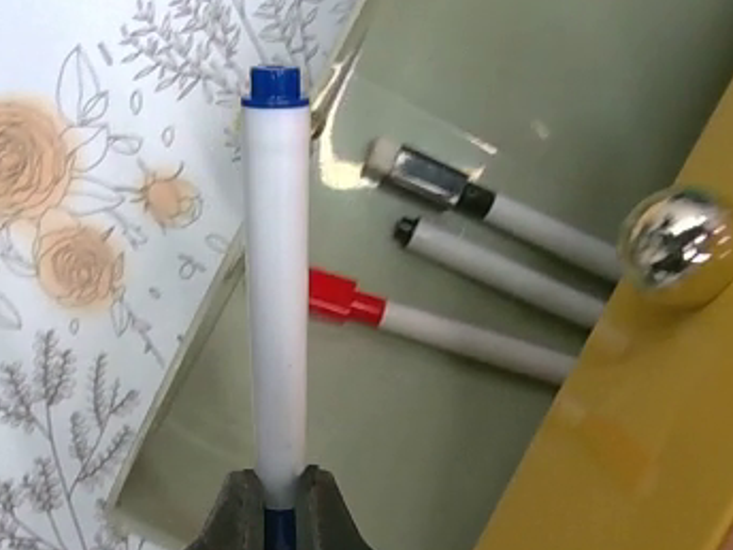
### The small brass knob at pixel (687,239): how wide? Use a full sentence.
To grasp the small brass knob at pixel (687,239), the gripper must open about 22 mm.

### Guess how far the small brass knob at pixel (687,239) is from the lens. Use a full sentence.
The distance between the lens and the small brass knob at pixel (687,239) is 151 mm.

